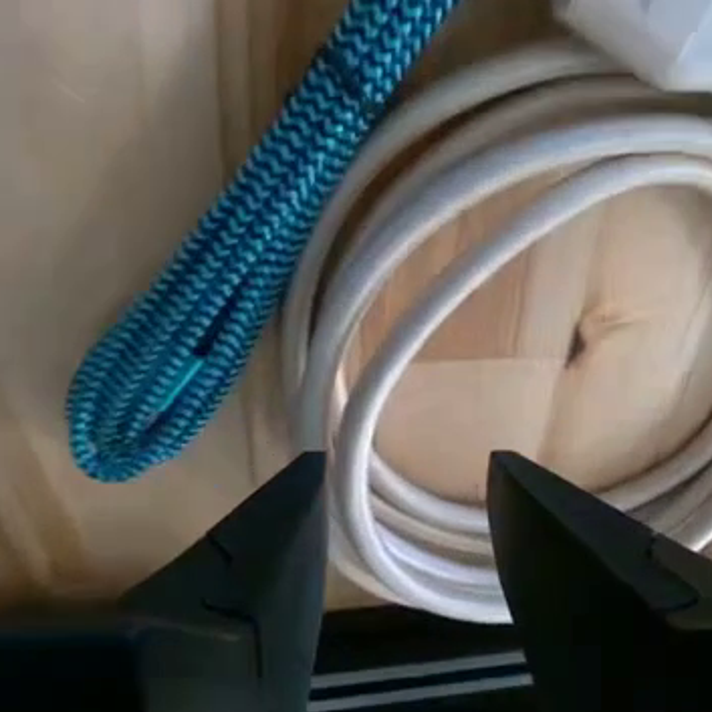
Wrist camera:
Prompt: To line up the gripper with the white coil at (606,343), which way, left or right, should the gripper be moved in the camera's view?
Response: right

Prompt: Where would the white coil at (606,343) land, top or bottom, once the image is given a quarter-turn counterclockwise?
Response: top

